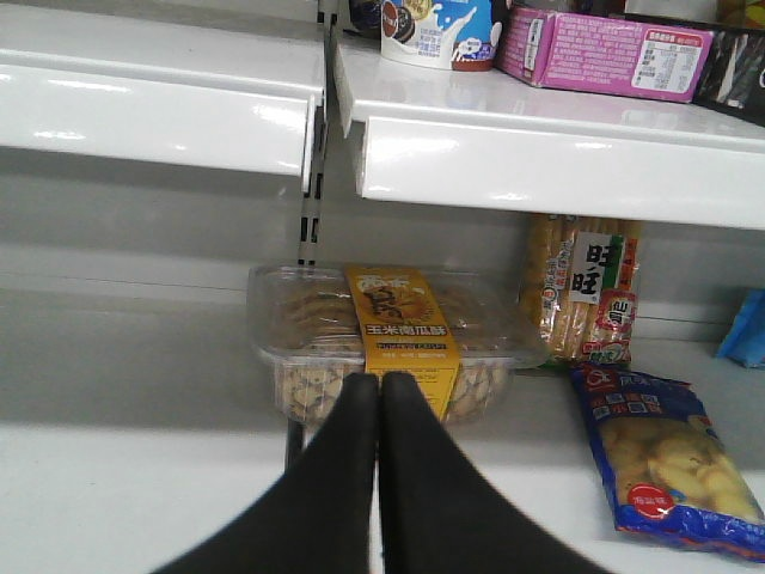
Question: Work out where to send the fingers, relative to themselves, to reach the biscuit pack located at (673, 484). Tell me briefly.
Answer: Approximately 21.4 cm to the right, 23.0 cm down and 24.0 cm forward.

